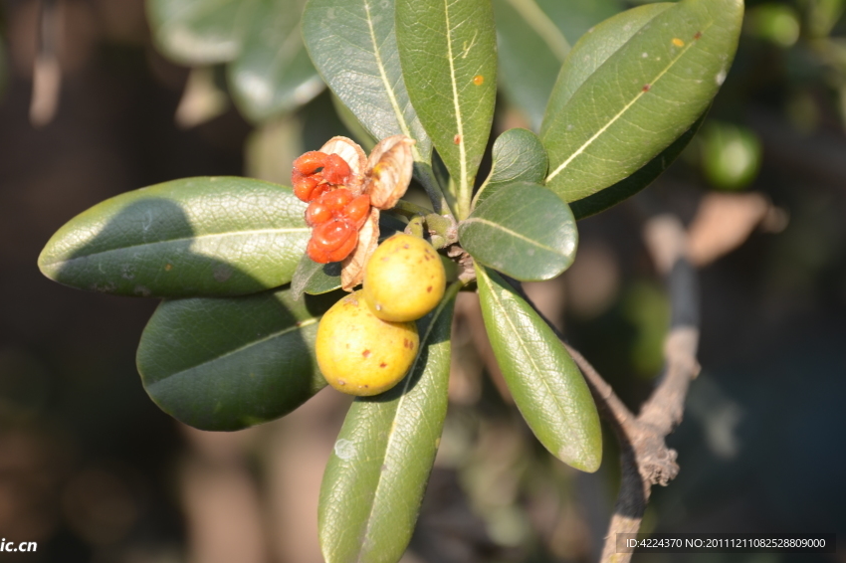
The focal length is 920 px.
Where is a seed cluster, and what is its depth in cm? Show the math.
Location: (329, 205)
Edges: (317, 150), (341, 260)
Apparent size = sqrt((341 - 317)^2 + (260 - 150)^2) = 113 px
Physical size: about 1.6 cm
Distance = focal length * physical size / apparent size = 920 * 1.6 / 113 = 13.0 cm
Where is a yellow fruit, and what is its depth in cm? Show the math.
Location: (363, 348)
Edges: (319, 328), (410, 368)
Apparent size = sqrt((410 - 319)^2 + (368 - 328)^2) = 99 px
Physical size: about 1.4 cm
Distance = focal length * physical size / apparent size = 920 * 1.4 / 99 = 13.0 cm
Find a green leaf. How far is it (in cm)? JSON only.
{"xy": [448, 46], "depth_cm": 13.7}
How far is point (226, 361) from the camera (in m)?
0.147
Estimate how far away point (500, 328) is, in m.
0.134
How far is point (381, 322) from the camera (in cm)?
12.6
